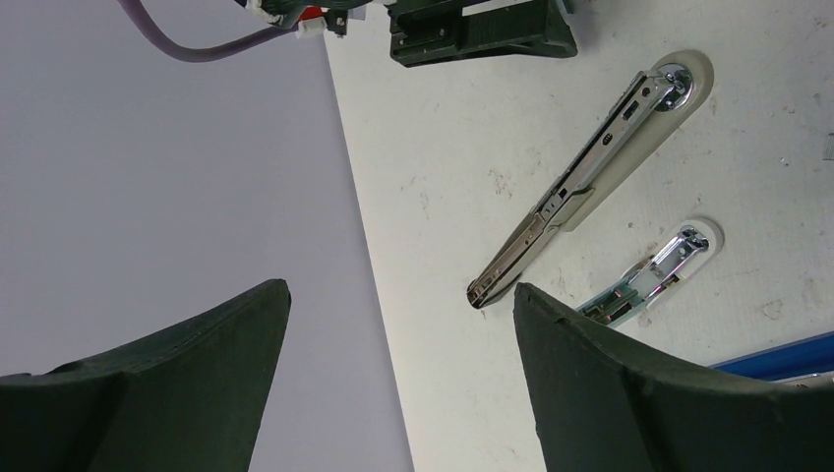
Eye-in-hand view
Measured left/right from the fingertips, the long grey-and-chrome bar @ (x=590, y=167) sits 0.126 meters right.
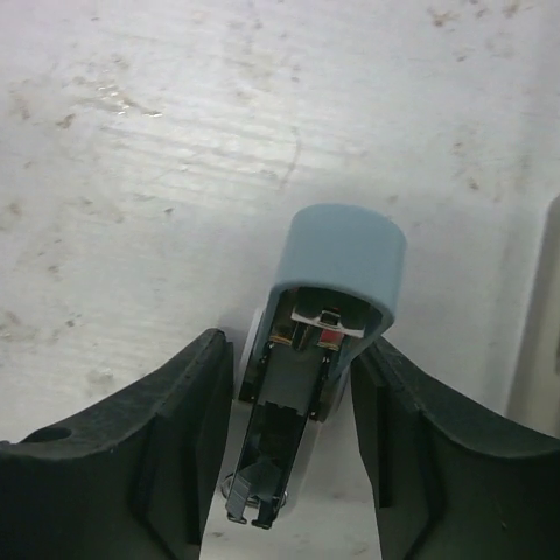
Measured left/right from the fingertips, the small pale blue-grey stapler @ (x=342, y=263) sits 0.011 meters right.
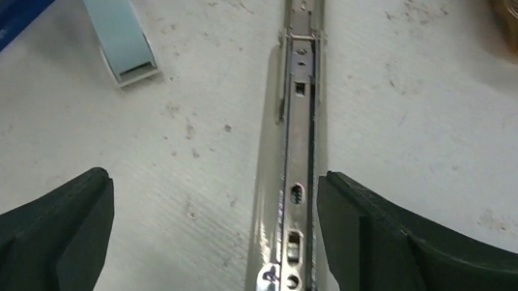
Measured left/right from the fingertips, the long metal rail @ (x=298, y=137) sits 0.038 meters right.
